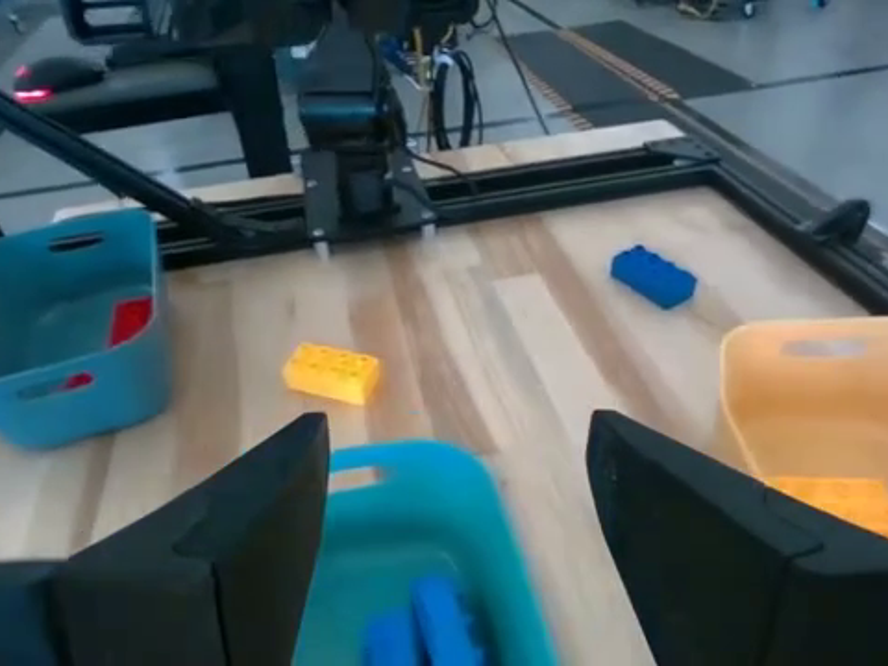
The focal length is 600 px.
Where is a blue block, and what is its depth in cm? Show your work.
Pixel: (659, 280)
Edge pixels: (617, 255), (689, 298)
Apparent size = sqrt((689 - 617)**2 + (298 - 255)**2) = 84 px
True size ~ 6.9 cm
Distance from the camera = focal length * true size / apparent size = 600 * 6.9 / 84 = 49.3 cm
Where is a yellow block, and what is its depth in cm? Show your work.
Pixel: (333, 372)
Edge pixels: (286, 362), (375, 383)
Apparent size = sqrt((375 - 286)**2 + (383 - 362)**2) = 91 px
True size ~ 6.9 cm
Distance from the camera = focal length * true size / apparent size = 600 * 6.9 / 91 = 45.5 cm
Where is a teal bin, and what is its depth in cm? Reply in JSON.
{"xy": [67, 380], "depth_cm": 38.2}
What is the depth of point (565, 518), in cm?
35.1
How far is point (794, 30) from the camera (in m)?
3.843
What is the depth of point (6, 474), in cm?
40.6
